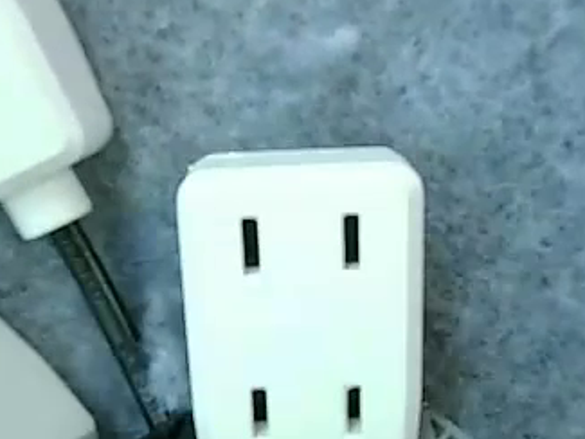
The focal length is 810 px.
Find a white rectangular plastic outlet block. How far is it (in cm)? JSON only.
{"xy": [299, 319], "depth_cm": 10.7}
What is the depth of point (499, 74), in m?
0.118
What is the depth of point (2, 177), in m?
0.116
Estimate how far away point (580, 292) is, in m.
0.127
